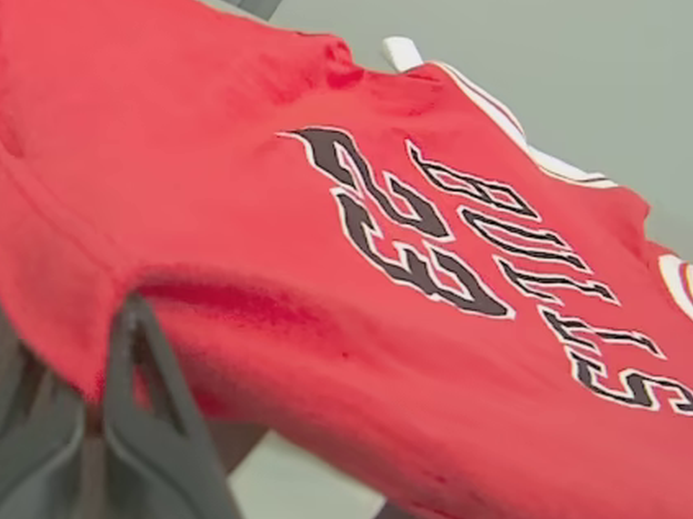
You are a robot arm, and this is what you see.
Input: So is the surface at (639,46) further from the camera than 40 cm, would you say? Yes or no?
Output: Yes.
Input: Distance of the surface at (626,95) relative to the surface at (639,46) in centimeters?
Output: 5.5 cm.
Input: What's the z-distance of the surface at (471,0) from the camera in centimeters?
Output: 82.9 cm.
Input: Report the depth value at the surface at (626,95). Use centimeters.
Output: 94.5 cm.
Input: Please report the distance between the lens and the surface at (677,56). Use centimeters.
Output: 92.2 cm.
